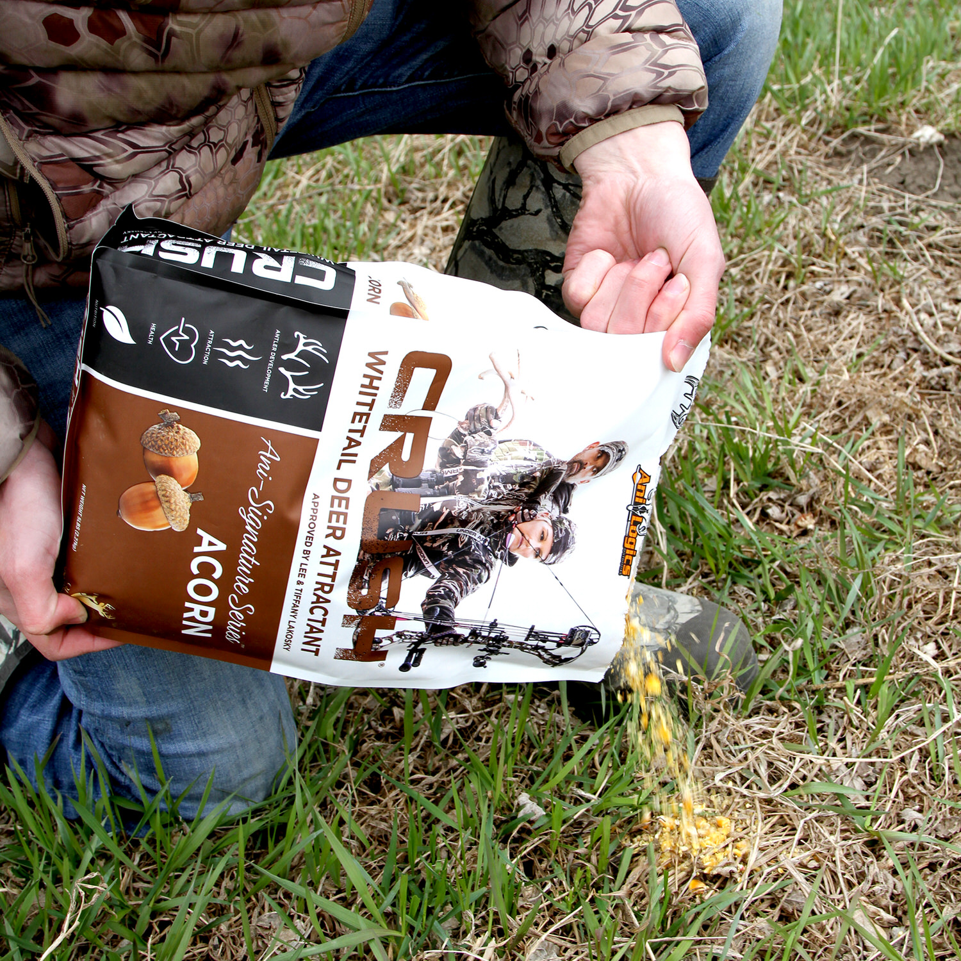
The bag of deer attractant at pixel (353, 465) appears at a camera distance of 77 cm.
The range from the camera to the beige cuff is 83 cm.
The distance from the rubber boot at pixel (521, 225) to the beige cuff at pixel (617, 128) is 18 cm.
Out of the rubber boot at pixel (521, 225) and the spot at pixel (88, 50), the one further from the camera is the rubber boot at pixel (521, 225).
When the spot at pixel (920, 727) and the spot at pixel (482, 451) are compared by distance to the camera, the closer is the spot at pixel (482, 451).
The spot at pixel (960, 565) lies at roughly 101 cm from the camera.
